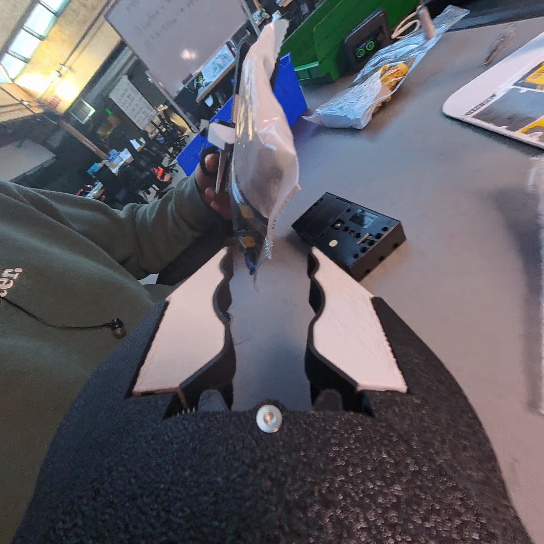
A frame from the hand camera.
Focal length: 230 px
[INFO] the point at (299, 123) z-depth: 501 mm
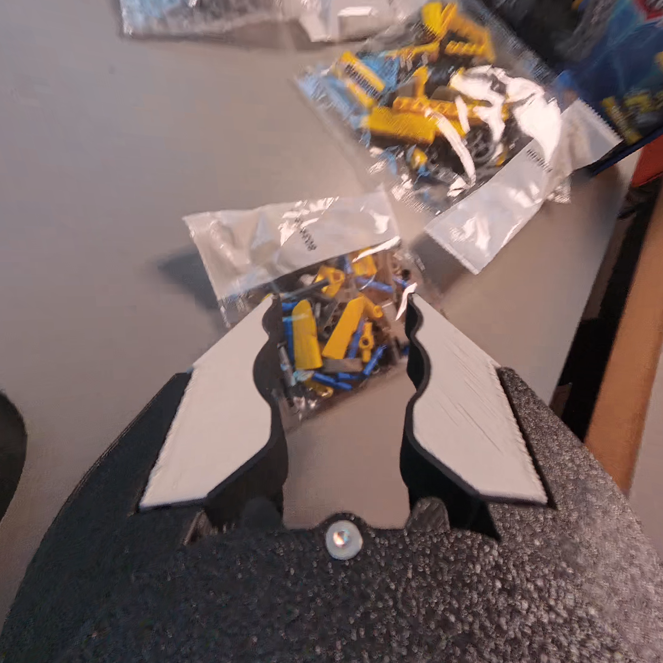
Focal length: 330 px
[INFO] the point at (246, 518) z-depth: 58 mm
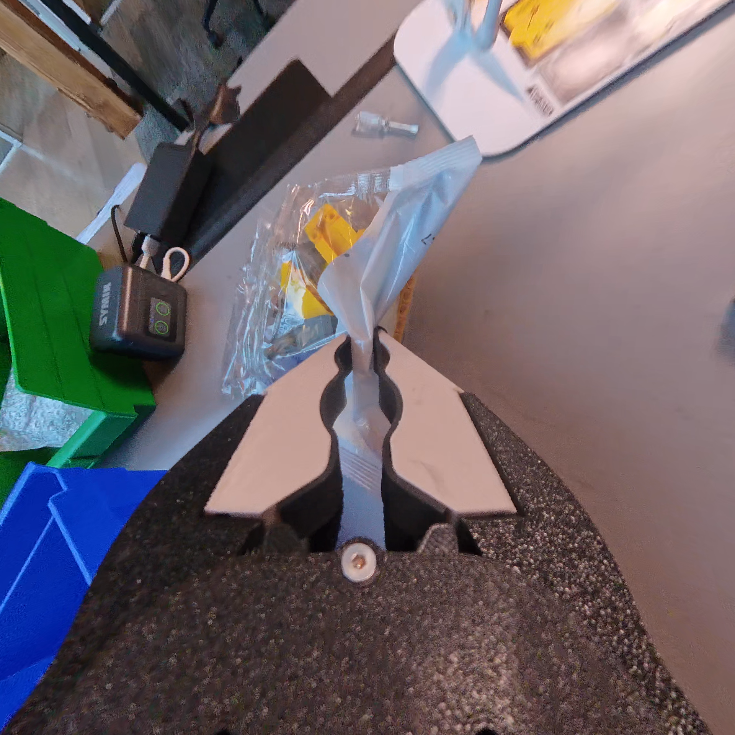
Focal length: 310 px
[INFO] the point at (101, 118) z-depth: 1731 mm
